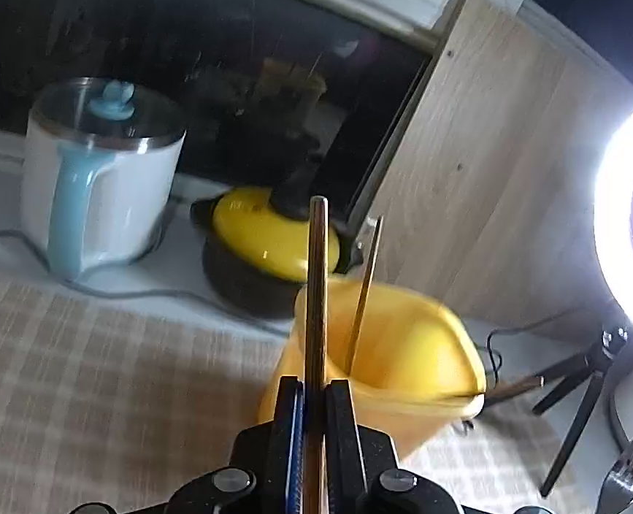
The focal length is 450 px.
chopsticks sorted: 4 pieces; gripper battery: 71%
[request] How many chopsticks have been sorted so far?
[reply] 4 pieces
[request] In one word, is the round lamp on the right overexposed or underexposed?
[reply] Overexposed
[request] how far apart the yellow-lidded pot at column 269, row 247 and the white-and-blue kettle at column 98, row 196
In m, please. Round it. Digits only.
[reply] 0.17
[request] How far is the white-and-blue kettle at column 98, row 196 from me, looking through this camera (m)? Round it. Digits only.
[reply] 0.36
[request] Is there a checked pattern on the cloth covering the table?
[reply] Yes, it's checked.
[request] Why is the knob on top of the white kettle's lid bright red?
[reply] It's light blue, not red.
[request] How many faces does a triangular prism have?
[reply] Five faces
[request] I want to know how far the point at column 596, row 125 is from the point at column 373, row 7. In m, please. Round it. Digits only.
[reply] 0.37
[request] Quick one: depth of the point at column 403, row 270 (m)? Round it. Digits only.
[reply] 0.60
